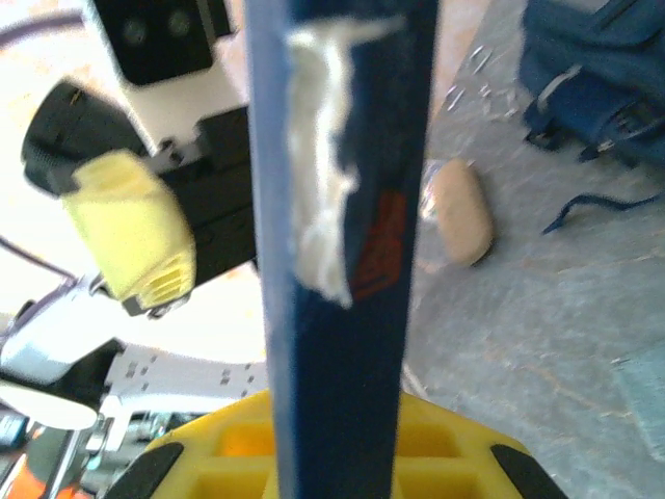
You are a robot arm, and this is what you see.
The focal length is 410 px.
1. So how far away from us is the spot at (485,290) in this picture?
Roughly 17.6 inches.
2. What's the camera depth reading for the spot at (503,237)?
Roughly 17.8 inches.
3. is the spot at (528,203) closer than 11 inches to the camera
No.
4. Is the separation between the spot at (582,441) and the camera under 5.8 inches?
No.
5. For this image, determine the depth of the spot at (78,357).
Roughly 14.9 inches.
